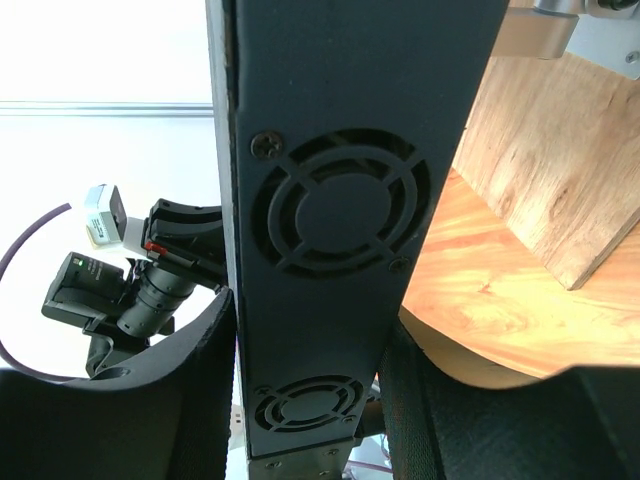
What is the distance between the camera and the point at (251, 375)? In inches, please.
4.2 in
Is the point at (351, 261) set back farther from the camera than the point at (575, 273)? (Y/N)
N
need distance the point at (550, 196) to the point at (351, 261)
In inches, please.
13.8 in
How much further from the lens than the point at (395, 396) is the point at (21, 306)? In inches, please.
32.1 in
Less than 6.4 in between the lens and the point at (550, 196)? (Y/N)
N
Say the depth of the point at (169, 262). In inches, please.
14.5 in
